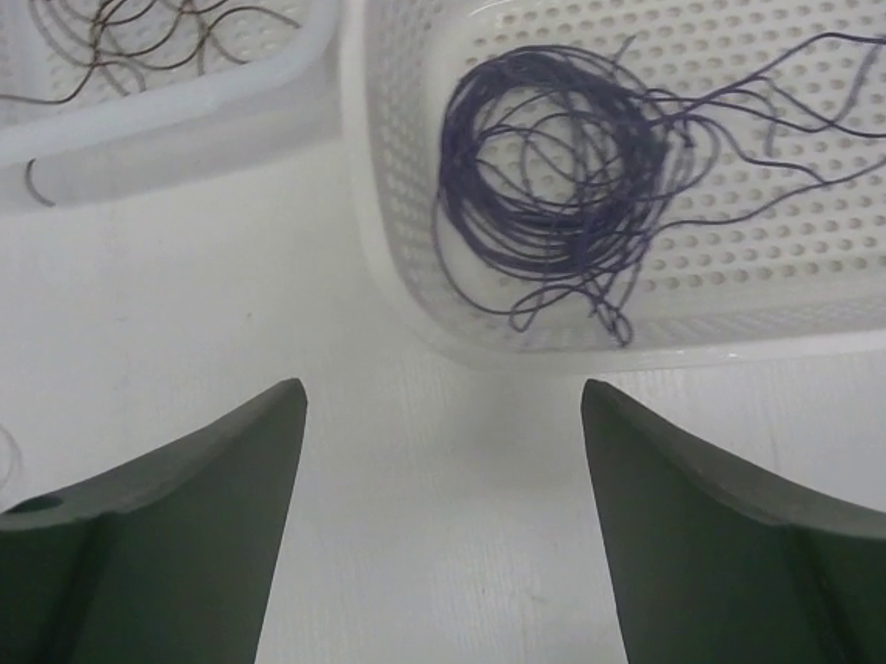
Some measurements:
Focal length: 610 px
Prompt: You're trying to reach the basket seen at x=834, y=270. Move left or right? Tell me briefly.
Response: Right for the basket seen at x=834, y=270.

Prompt: How far ahead, along the approach direction, is the basket seen at x=834, y=270 from the gripper fingers? Measure in m. Tell me briefly.
Response: 0.144m along the approach axis.

